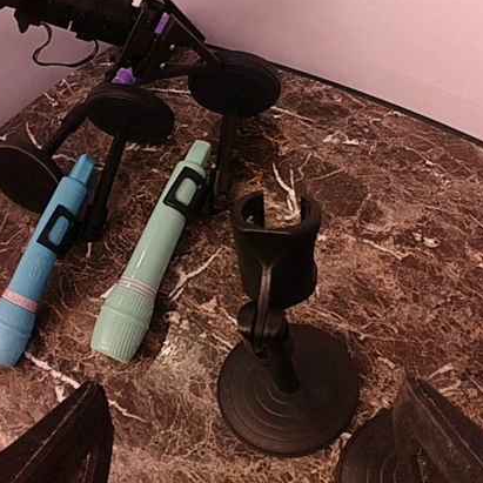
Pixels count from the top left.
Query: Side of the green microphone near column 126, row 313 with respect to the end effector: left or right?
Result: left
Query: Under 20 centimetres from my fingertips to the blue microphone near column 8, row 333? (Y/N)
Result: N
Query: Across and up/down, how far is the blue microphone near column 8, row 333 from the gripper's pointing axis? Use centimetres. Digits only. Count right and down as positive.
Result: -22.5, 15.6
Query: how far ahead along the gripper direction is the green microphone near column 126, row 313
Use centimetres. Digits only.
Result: 18.1
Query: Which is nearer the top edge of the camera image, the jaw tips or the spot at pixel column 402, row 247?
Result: the spot at pixel column 402, row 247
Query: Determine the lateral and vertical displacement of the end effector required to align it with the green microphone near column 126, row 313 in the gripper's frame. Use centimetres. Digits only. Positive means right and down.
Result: -10.5, 13.1
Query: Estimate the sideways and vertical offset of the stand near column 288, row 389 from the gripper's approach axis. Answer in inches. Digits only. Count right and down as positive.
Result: 1.0, 6.0
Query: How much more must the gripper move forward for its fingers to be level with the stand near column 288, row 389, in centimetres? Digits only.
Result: 12.3
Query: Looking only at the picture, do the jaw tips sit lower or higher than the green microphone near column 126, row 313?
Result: lower
